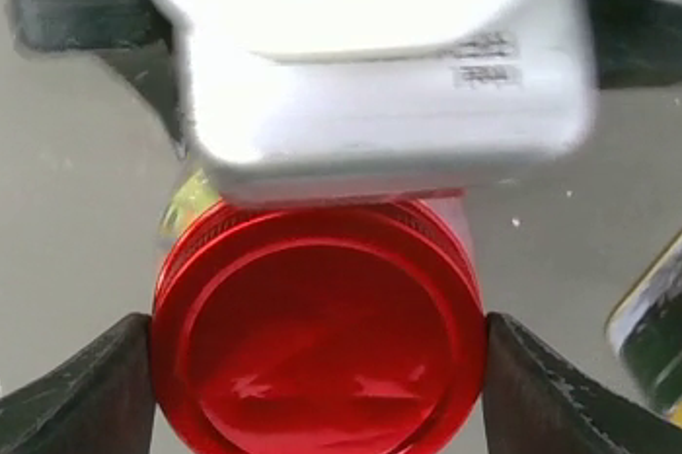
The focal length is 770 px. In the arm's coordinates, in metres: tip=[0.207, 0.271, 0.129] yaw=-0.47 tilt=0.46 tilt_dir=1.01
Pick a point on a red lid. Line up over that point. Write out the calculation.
Red lid: at (318, 343)
Going straight down, the gripper lands at: (323, 331)
Error right in the image: about -0.001 m
Error up in the image: about 0.003 m
Image right, in the arm's axes = (cos(yaw), sin(yaw)) = (cos(-0.47), sin(-0.47)) = (0.892, -0.453)
Image up, in the arm's axes = (-sin(yaw), cos(yaw)) = (0.453, 0.892)
Move = error right * image right + error up * image up = -0.001 * (0.892, -0.453) + 0.003 * (0.453, 0.892) = (0.000, 0.003) m
New position = tip + move = (0.207, 0.271) + (0.000, 0.003) = (0.207, 0.274) m
Length of the move = sqrt(0.000^2 + 0.003^2) = 0.003 m
Already lined up (within 0.02 m)? 0.003 < 0.02, so yes
